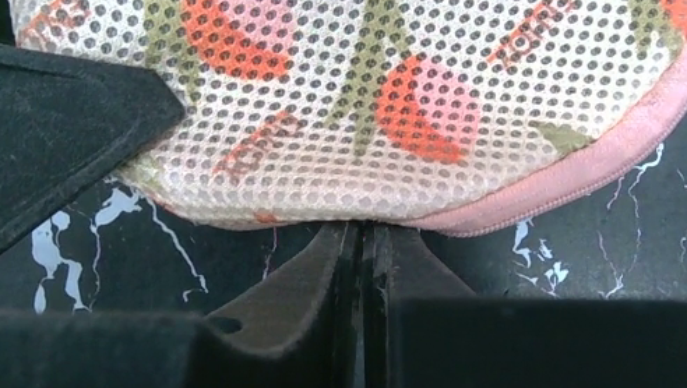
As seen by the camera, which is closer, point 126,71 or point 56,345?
point 56,345

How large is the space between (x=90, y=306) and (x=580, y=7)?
20.5 centimetres

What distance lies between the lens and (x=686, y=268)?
19.9 cm

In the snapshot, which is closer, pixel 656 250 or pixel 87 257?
pixel 656 250

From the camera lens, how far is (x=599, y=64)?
0.410 ft

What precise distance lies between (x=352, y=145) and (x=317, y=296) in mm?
51

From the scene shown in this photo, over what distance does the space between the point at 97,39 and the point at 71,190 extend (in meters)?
0.032

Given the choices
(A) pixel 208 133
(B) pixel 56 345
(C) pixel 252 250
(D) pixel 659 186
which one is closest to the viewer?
(B) pixel 56 345

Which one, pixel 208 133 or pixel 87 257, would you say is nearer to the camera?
pixel 208 133

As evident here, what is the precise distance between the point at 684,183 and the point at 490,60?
0.114 metres

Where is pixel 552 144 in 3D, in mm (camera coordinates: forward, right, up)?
(126, 45, 11)

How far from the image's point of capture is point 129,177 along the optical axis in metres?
0.139

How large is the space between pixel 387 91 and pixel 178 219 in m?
0.129

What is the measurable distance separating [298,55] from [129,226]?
13.4 cm

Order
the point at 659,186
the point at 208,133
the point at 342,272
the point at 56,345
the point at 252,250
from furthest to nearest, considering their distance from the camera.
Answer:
the point at 252,250 > the point at 659,186 > the point at 208,133 > the point at 342,272 > the point at 56,345

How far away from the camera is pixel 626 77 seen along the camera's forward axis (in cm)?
12.5

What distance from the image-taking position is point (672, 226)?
7.85 inches

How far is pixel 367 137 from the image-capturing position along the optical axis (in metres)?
0.130

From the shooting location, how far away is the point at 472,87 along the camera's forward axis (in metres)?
0.127

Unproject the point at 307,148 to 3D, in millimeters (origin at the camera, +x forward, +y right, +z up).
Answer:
(133, -7, 10)

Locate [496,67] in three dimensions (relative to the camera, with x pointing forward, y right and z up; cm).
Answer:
(12.9, 3.4, 2.8)

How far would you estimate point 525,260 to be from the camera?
210mm

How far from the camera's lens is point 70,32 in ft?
0.419
